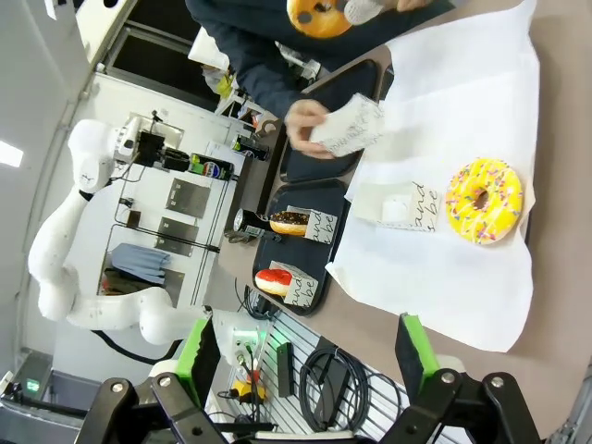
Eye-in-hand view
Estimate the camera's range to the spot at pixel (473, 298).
around 0.31 m

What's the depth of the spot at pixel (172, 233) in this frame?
around 4.27 m

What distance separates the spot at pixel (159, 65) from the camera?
around 4.03 m

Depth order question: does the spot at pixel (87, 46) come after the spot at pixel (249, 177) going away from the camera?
yes

